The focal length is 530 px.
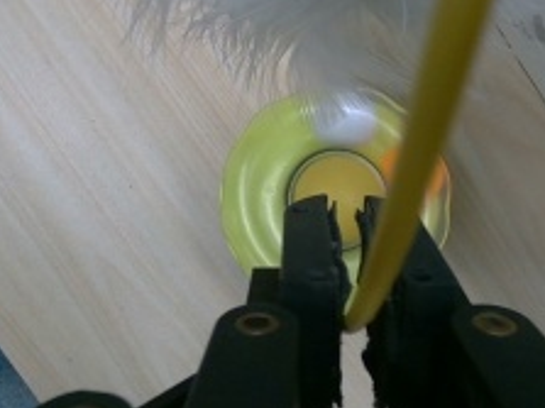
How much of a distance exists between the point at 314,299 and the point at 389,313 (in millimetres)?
12

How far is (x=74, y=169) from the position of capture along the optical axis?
25.3 centimetres

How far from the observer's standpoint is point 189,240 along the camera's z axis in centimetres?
25.0

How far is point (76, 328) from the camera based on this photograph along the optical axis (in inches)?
10.01

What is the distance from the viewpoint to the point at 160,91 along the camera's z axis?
25.0cm

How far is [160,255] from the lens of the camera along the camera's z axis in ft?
0.825

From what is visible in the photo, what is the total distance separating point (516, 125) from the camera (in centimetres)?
24.0

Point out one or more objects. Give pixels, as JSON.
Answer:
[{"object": "thin yellow stick", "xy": [431, 113]}]

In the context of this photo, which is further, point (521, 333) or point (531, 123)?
point (531, 123)

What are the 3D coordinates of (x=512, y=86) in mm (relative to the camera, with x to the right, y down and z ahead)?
(111, -54, 240)

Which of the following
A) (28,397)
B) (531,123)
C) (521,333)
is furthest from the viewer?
(28,397)

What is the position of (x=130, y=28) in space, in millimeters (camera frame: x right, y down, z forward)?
(-65, -82, 250)

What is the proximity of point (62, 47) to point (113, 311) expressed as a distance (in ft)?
0.412

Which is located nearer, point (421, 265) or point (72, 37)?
point (421, 265)

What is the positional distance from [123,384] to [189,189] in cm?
9.7

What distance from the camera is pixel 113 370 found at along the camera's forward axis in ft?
0.832

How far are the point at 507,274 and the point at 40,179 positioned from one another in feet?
0.730

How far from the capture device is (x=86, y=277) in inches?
9.98
